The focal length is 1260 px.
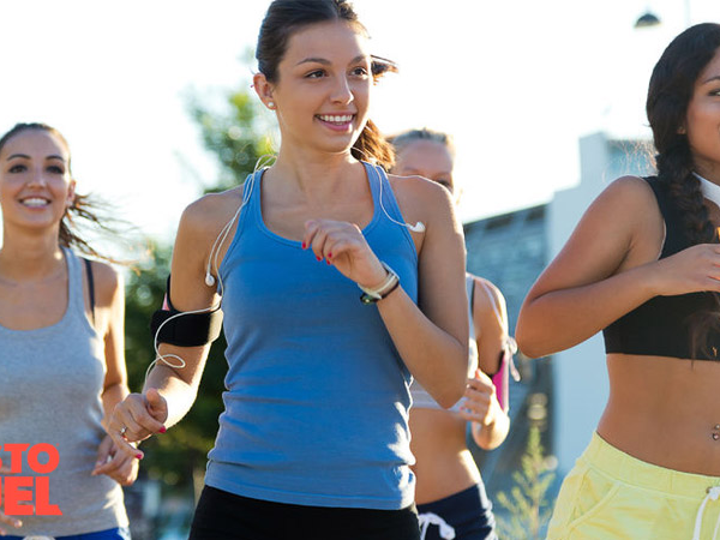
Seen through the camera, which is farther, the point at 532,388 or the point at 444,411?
the point at 532,388

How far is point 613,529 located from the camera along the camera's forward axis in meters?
3.29

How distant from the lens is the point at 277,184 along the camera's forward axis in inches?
130

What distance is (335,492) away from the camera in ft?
9.73

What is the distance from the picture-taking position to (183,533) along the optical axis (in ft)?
89.0

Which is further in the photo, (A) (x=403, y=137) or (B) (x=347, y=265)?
(A) (x=403, y=137)

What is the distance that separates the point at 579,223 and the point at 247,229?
925mm

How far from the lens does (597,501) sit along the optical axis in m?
3.36

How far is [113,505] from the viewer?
4.70m

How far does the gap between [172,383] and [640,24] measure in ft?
51.8

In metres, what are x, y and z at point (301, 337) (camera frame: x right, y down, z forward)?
(-0.14, 0.16, 3.01)

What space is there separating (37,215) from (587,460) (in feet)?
8.37

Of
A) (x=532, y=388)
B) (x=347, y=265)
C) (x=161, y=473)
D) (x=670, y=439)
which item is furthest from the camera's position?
(x=532, y=388)

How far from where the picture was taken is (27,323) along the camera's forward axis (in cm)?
483

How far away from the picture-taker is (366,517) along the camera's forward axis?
117 inches

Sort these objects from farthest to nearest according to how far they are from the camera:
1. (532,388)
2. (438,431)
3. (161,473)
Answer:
(532,388) > (161,473) > (438,431)

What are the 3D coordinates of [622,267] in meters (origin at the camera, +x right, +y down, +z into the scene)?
(0.71, -0.01, 3.43)

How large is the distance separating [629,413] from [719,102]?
0.92 m

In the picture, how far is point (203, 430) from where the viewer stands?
27214 mm

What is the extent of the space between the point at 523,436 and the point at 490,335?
100 ft

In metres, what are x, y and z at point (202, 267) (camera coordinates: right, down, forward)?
(-0.41, -0.01, 3.32)

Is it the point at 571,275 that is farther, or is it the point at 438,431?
the point at 438,431

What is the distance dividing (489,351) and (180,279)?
2049mm
